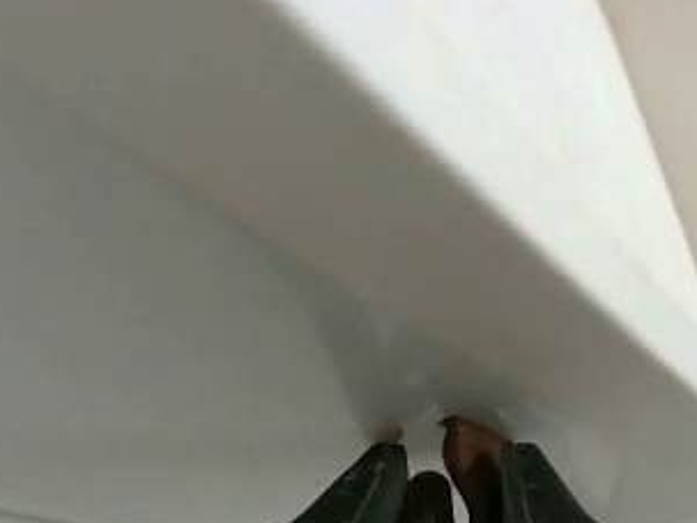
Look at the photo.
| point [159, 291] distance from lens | 112 mm |
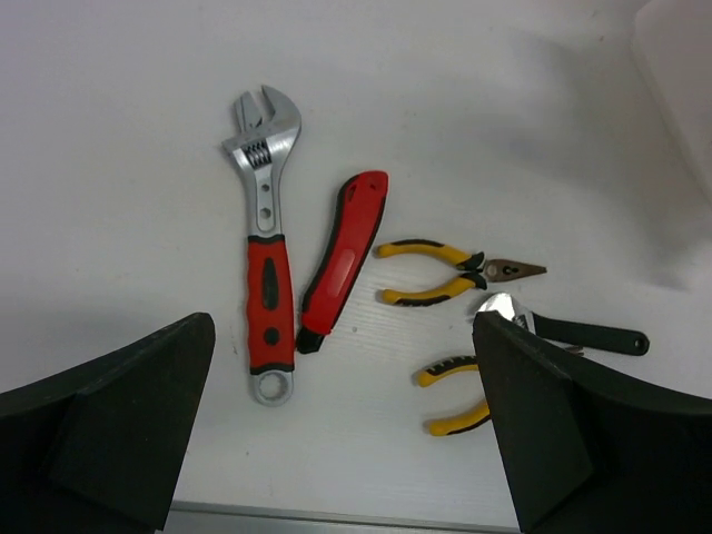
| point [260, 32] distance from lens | 368 mm |
